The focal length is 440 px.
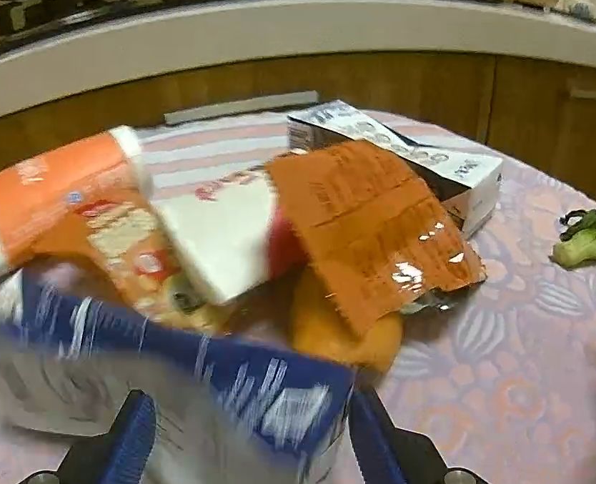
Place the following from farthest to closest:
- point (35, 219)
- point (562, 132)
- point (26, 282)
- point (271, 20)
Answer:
point (562, 132)
point (271, 20)
point (35, 219)
point (26, 282)

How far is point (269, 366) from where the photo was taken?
10.7 cm

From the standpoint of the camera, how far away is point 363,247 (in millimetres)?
169

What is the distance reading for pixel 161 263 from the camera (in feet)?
0.703

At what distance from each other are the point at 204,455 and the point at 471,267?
13.9 centimetres

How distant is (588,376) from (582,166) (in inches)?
21.83

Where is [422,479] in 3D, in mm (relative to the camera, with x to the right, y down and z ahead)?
(26, 45, 75)

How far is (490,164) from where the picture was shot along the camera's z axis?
0.236 metres

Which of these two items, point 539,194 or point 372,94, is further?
point 372,94

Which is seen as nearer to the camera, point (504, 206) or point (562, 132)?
point (504, 206)

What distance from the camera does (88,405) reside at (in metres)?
0.128

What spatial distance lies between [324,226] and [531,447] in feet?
0.395

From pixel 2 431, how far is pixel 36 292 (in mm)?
73

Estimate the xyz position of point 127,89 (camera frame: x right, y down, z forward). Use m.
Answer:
(-0.148, -0.141, 0.357)

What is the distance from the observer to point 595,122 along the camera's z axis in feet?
1.771

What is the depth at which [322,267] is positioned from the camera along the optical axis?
0.159 metres

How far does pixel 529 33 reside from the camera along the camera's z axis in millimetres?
418

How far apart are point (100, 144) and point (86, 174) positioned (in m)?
0.025

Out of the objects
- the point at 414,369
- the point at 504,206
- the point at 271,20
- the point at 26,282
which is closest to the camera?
the point at 26,282

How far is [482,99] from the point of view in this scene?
1.555ft

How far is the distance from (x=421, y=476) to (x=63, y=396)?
0.119 m

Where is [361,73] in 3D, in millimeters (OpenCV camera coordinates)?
(66, -169, 417)

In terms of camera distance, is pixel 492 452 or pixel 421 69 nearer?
pixel 492 452
